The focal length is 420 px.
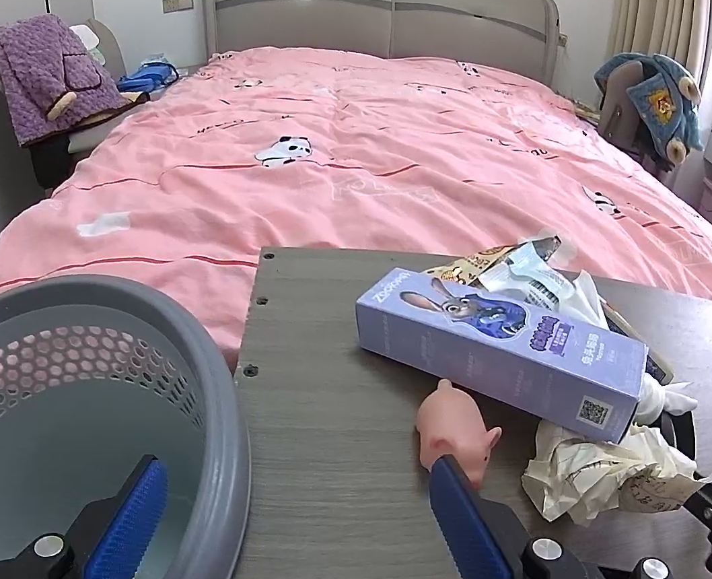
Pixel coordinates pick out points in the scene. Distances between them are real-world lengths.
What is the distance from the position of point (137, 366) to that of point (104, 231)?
0.27 metres

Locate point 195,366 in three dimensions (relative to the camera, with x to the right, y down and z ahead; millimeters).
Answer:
(-73, 34, 177)

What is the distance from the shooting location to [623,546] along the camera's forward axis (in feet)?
0.49

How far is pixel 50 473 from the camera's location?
0.873ft

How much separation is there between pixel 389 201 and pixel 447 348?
1.197 feet

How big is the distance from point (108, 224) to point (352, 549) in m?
0.46

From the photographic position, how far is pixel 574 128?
121.9 centimetres

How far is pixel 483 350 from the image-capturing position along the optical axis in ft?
0.60

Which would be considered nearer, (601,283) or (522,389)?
(522,389)

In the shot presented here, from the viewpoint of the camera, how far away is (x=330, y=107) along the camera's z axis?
0.92 m

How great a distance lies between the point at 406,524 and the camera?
6.23 inches

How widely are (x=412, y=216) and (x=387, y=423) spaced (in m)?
0.35

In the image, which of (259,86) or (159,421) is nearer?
(159,421)

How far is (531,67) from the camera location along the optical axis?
1.95 meters

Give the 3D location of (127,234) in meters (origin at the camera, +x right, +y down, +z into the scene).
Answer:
(-0.259, -0.073, 0.425)

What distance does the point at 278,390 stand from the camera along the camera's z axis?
20.8 cm

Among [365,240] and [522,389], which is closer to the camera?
[522,389]

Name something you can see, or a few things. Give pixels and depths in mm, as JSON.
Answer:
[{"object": "pink cover", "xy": [364, 161], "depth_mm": 627}, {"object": "pink toy pig", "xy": [455, 434], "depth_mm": 167}, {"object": "grey table", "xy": [330, 512], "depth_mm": 160}, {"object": "grey perforated waste basket", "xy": [223, 444], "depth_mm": 149}, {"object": "purple carton", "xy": [499, 350], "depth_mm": 177}]
